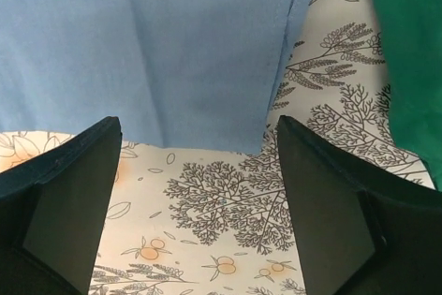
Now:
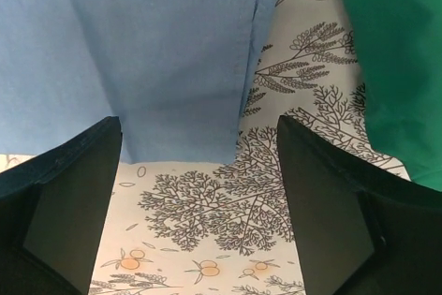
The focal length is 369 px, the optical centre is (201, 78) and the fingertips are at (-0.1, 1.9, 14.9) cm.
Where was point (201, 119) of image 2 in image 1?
[232, 109]
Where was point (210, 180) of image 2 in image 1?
[235, 172]
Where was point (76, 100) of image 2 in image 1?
[118, 82]
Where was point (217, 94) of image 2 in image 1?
[249, 85]
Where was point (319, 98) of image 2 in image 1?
[345, 96]
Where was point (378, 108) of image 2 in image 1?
[403, 104]
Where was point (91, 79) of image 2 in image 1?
[135, 62]
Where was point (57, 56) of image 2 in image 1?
[107, 39]
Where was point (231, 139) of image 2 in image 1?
[259, 131]
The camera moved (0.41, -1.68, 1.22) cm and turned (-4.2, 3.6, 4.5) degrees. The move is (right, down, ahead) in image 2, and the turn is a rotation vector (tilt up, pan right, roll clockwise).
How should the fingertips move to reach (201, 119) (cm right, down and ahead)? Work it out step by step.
Match in image 1: (232, 109)
Lens distortion: small
Without the rotation = (232, 109) rotated by (4.2, -3.6, -4.5) degrees = (210, 80)
Disparity in y = 80 - 119 = -39 px
Pixels from centre = 80 - 78 = 2 px
Depth = (focal length * move down - pixels from centre * move ahead) / disparity = (369 * (-1.68) - 2 * 1.22) / (-39) = (-619.92 - 2.44) / (-39) = -622.36 / (-39) = 16.0 cm
Right of the camera = (x - centre x) * depth / focal length = (201 - 201) * 16.0 / 369 = 0.0 cm
Down from the camera = (y - centre y) * depth / focal length = (119 - 78) * 16.0 / 369 = 1.8 cm
Offset = (right, down, depth) - fingertips = (0.0, 1.8, 16.0) - (-0.1, 1.9, 14.9) = (0.1, -0.1, 1.1) cm
If I closed now, would that point be between the fingertips? maybe
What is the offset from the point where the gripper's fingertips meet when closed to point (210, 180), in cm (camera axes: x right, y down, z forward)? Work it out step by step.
Match in image 1: (235, 172)
Lens distortion: small
Without the rotation = (235, 172) rotated by (4.2, -3.6, -4.5) degrees = (217, 141)
Disparity in y = 141 - 180 = -39 px
Pixels from centre = 141 - 78 = 63 px
Depth = (focal length * move down - pixels from centre * move ahead) / disparity = (369 * (-1.68) - 63 * 1.22) / (-39) = (-619.92 - 76.86) / (-39) = -696.78 / (-39) = 17.9 cm
Right of the camera = (x - centre x) * depth / focal length = (210 - 201) * 17.9 / 369 = 0.4 cm
Down from the camera = (y - centre y) * depth / focal length = (180 - 78) * 17.9 / 369 = 4.9 cm
Offset = (right, down, depth) - fingertips = (0.4, 4.9, 17.9) - (-0.1, 1.9, 14.9) = (0.5, 3.0, 3.0) cm
If I closed now, would that point be between the fingertips? no
